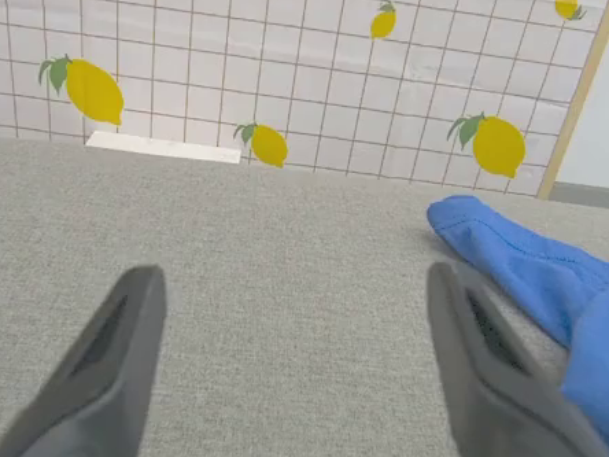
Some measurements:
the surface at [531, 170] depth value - 92.4cm
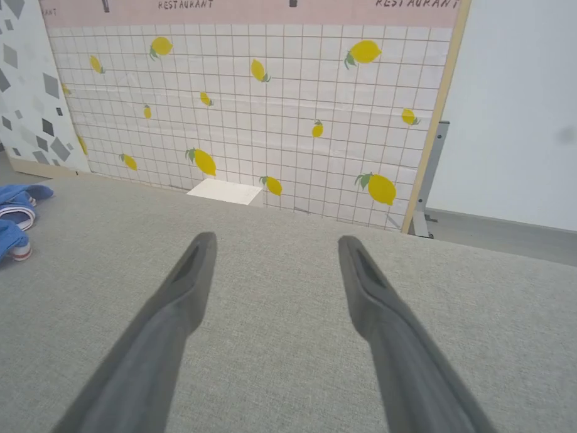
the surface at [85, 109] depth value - 98.5cm
